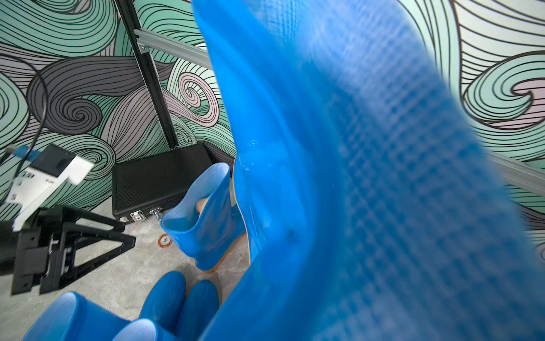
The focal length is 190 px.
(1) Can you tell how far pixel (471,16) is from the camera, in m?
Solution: Pixel (471,16) sits about 0.28m away.
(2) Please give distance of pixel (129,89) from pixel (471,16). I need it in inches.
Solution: About 33in.
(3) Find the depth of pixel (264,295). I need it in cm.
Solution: It's about 7cm away.
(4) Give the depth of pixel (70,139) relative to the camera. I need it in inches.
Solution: Maybe 22in.
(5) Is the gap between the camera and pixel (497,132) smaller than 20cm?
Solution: No.
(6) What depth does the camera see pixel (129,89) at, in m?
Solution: Maybe 0.63m.
